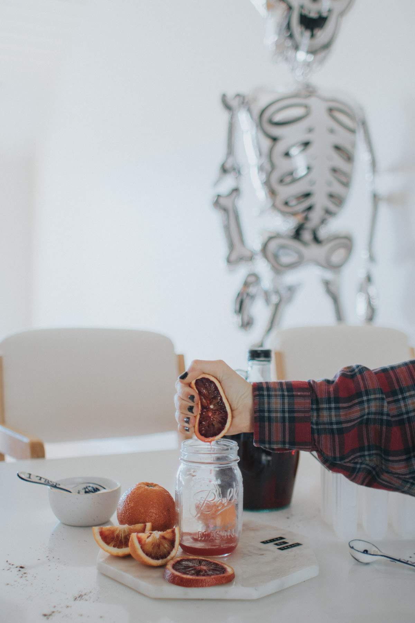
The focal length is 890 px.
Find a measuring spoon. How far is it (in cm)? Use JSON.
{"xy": [58, 485], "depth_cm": 115.8}
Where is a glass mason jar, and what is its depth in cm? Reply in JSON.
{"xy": [209, 497], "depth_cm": 103.7}
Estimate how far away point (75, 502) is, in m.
1.111
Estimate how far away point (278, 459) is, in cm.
120.6
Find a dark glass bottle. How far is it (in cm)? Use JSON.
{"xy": [260, 461], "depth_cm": 119.6}
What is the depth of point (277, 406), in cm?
116.8
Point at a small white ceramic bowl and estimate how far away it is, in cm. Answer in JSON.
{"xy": [85, 502], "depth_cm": 111.3}
